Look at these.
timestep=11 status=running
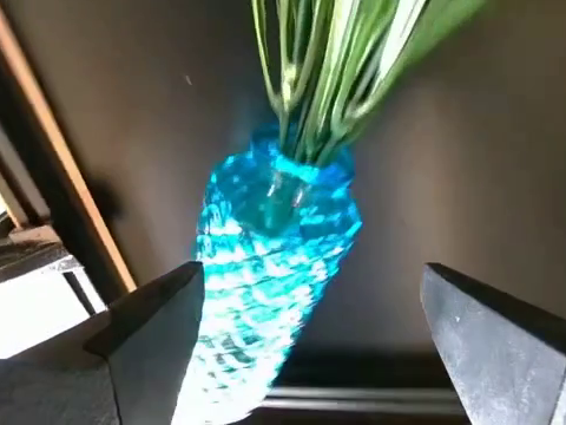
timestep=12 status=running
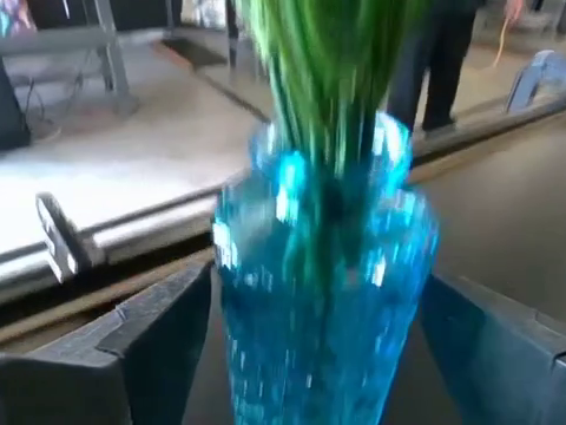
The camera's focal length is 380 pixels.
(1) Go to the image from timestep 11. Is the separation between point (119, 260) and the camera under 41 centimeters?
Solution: yes
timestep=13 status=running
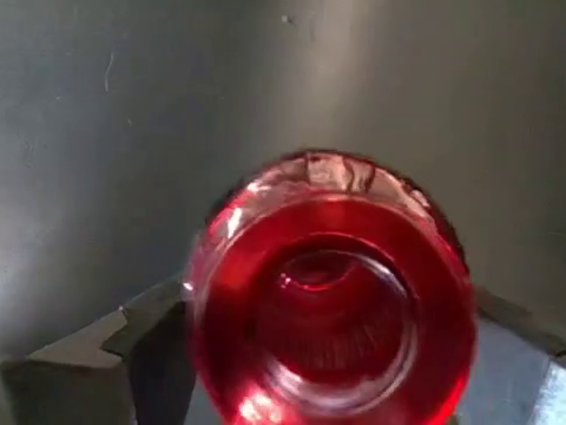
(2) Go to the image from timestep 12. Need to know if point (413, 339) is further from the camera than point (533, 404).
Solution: yes
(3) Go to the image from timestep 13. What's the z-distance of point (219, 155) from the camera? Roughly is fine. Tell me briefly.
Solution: I'd say 18 centimeters.
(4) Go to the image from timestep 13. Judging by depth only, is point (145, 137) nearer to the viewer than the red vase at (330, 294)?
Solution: no
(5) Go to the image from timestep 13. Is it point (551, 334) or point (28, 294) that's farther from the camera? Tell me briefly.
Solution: Point (28, 294) is more distant.
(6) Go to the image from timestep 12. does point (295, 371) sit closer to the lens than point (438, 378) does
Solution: yes
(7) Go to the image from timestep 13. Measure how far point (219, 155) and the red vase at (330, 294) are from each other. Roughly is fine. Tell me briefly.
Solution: approx 11 centimeters
